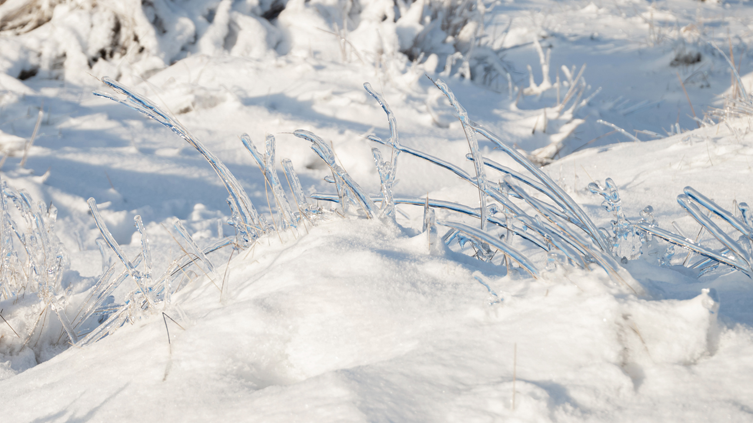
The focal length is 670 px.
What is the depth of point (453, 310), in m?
0.445
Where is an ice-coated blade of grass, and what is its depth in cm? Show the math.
Position in the image: (447, 207)
Endpoints: (315, 193), (548, 246)
Span in the image = sqrt((548 - 315)^2 + (246 - 193)^2) = 239 px
Actual span ≈ 18.2 cm
Depth = focal length * actual span / span in the image = 670 * 18.2 / 239 = 51.0 cm
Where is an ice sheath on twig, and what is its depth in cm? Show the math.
Position in the image: (213, 160)
Endpoints: (105, 77), (266, 223)
Span in the image = sqrt((266 - 105)^2 + (223 - 77)^2) = 217 px
Actual span ≈ 18.9 cm
Depth = focal length * actual span / span in the image = 670 * 18.9 / 217 = 58.4 cm
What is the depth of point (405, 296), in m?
0.459
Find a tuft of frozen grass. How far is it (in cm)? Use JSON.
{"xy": [5, 269], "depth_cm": 63.1}
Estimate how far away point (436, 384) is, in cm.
39.3
